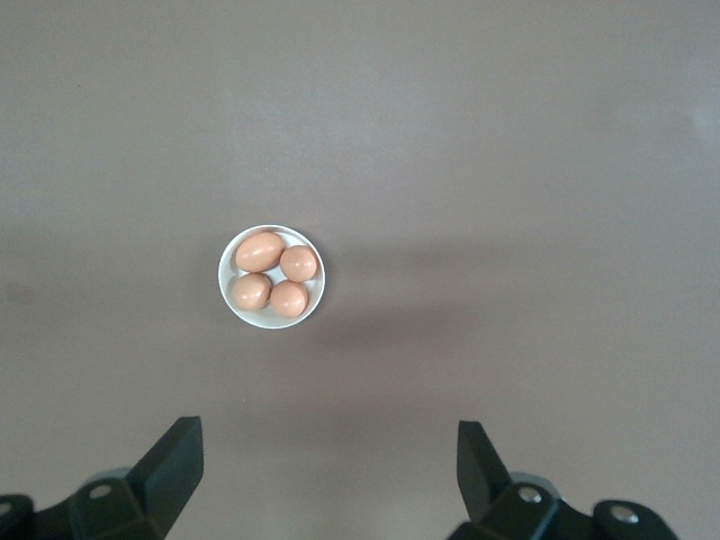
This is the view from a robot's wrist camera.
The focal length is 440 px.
1. The bowl at 266,317 is on the left or the right of the end effector? Format: JSON
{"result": "left"}
2. Within 4.9 cm, is the end effector aimed at the egg at 288,297? Format: JSON
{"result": false}
3. I need the approach-axis distance from the fingertips to the egg at 288,297. In cm, please. Format: JSON
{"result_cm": 33.1}
4. Determine the axial distance between the fingertips and the bowl at 266,317. In cm, please. Format: JSON
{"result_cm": 34.1}
